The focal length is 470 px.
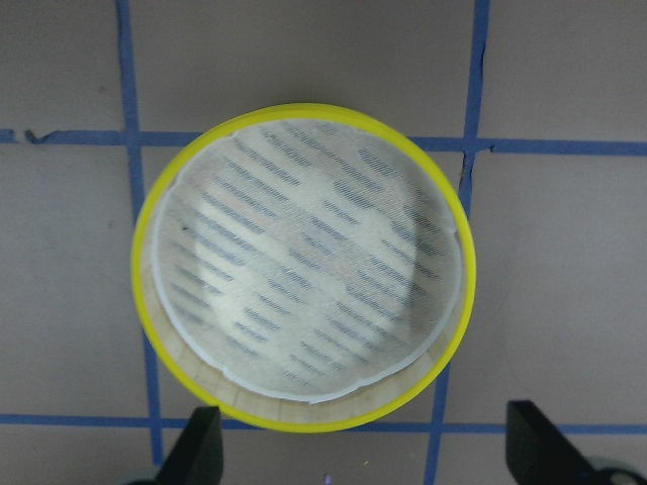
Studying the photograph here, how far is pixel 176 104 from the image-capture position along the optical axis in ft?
1.00

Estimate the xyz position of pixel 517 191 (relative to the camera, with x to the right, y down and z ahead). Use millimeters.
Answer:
(127, -32, 316)

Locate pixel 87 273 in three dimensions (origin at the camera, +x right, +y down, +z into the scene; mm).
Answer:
(-176, 25, 339)

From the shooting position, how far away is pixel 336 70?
0.30m

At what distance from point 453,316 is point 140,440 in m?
0.27

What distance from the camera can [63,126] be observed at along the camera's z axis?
31.2 cm

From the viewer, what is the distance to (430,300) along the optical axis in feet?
1.10

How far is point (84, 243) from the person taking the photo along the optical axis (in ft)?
1.09

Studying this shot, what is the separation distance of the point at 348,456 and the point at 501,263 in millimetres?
195

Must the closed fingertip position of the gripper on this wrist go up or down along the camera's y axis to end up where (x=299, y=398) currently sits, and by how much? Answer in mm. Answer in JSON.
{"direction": "down", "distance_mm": 61}

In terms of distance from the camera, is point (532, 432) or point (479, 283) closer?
point (532, 432)

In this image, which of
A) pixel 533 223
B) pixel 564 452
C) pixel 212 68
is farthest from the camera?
pixel 533 223

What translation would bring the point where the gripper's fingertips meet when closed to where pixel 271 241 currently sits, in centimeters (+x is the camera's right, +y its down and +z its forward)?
(-5.1, -5.8, 16.1)

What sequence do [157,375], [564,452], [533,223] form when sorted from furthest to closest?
[157,375] > [533,223] > [564,452]

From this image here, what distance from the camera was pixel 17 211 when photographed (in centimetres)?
32.9

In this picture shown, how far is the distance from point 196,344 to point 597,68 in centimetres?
33.1

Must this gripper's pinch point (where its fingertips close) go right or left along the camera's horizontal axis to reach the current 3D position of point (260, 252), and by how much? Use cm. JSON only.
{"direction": "left", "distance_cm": 5.9}

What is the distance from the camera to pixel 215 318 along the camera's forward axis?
341 mm

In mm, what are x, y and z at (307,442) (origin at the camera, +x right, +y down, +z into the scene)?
(-17, 160, 369)

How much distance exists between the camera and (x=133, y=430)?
37.5cm

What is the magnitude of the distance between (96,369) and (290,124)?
0.788ft

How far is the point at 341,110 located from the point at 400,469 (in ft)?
0.94

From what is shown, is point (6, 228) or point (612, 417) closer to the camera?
point (6, 228)

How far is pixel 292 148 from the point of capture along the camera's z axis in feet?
1.00

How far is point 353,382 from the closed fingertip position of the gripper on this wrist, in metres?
0.20

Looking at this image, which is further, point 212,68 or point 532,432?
point 212,68

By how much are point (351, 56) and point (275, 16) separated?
53 millimetres
